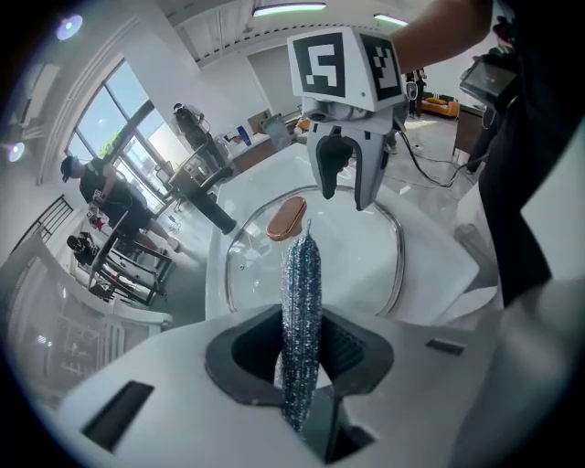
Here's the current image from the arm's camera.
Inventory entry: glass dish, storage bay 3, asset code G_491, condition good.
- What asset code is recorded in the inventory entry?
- G_491
- Guess how far the spot at x=301, y=311 is from the lens. Use centimetres. No need to be exact. Spell it out.
- seven centimetres
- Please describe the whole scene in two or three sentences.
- A wide-angle view shows a bright indoor workspace with a white work surface, on which a clear dish containing a small oval item rests. One gripper in the foreground holds a sparkling, elongated object, while another gripper bearing black-and-white square markers hangs over the dish. People and equipment are visible in the background, near large windows.
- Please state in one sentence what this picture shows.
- The picture shows a gripper holding a glittery, elongated object near a clear glass dish, with a second gripper positioned above the dish.
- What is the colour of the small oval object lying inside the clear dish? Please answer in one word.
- Brown
